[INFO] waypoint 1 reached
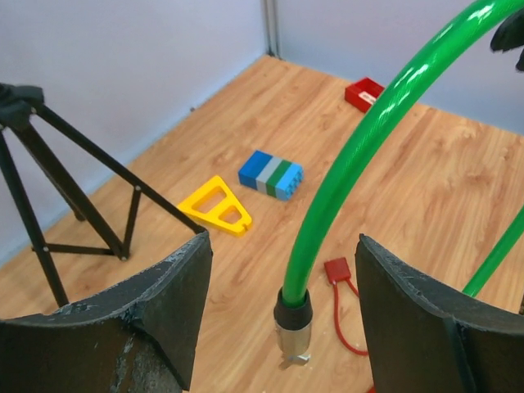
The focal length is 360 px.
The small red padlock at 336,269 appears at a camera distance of 51.3 cm.
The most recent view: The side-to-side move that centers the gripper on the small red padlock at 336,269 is 7.1 cm to the right.
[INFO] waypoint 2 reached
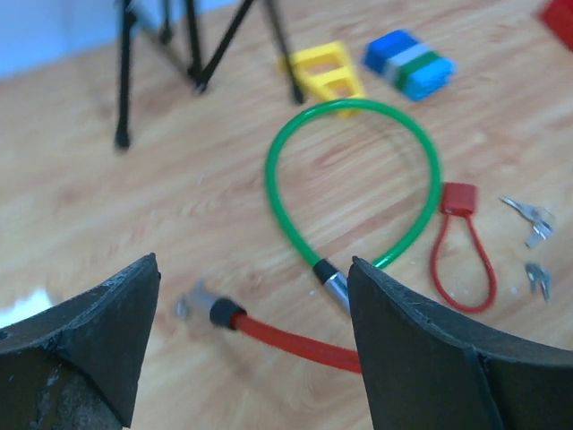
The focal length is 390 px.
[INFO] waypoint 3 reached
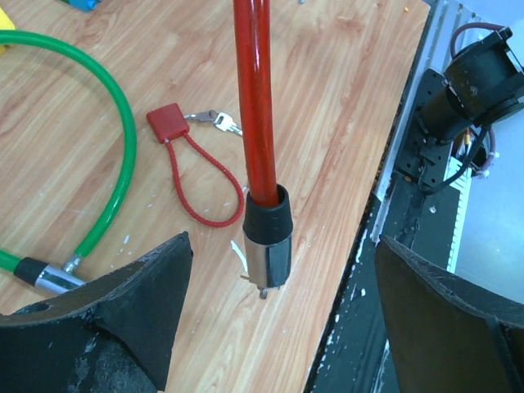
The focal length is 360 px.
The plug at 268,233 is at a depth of 16.3 cm.
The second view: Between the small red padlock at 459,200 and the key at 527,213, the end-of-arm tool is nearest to the small red padlock.
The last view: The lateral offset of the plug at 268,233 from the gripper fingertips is 0.7 cm to the left.
